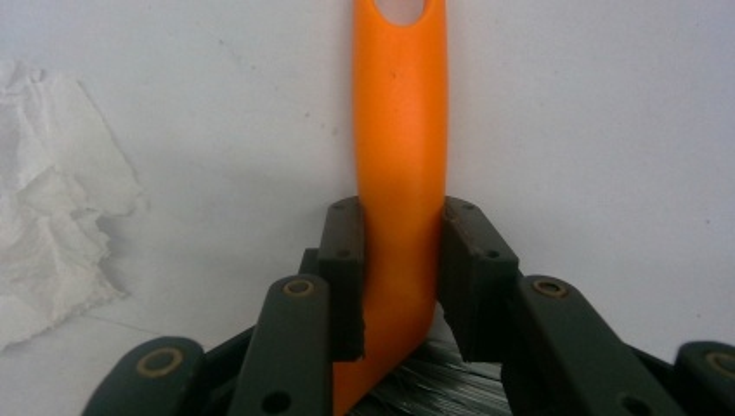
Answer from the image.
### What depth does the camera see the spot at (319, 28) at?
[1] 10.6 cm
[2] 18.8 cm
1

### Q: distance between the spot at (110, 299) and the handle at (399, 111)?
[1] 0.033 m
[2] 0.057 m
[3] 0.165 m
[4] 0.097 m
4

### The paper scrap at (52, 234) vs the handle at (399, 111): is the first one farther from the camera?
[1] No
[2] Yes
2

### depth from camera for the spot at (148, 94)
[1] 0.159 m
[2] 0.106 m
2

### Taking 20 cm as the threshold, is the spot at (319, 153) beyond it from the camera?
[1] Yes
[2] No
2

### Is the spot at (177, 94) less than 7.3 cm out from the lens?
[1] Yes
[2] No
2

